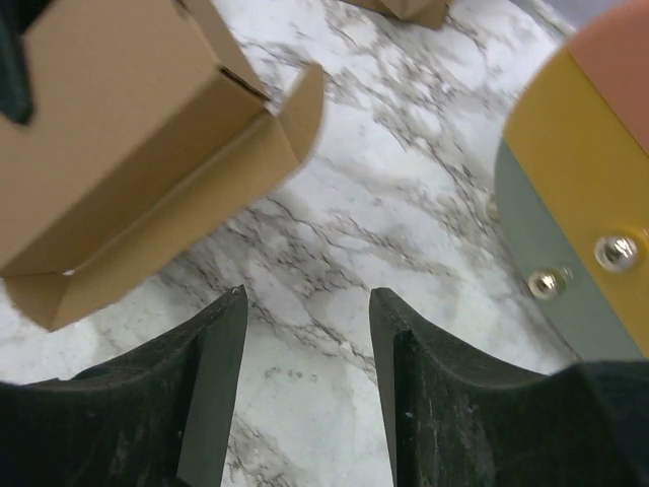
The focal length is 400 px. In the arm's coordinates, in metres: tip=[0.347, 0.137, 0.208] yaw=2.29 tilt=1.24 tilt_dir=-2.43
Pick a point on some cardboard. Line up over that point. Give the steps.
Cardboard: at (152, 141)
Where the gripper would land: (314, 349)
Gap right in the image ~ -0.074 m
Gap up in the image ~ 0.078 m
Image right, in the arm's axes = (cos(yaw), sin(yaw)) = (cos(2.29), sin(2.29)) = (-0.659, 0.752)
Image up, in the arm's axes = (-sin(yaw), cos(yaw)) = (-0.752, -0.659)
Move = gap right * image right + gap up * image up = -0.074 * (-0.659, 0.752) + 0.078 * (-0.752, -0.659) = (-0.010, -0.107) m
New position = tip + move = (0.347, 0.137) + (-0.010, -0.107) = (0.337, 0.030) m
Length of the move = sqrt((-0.010)**2 + (-0.107)**2) = 0.107 m
Lined up already (within 0.02 m)? 0.107 >= 0.02, so no
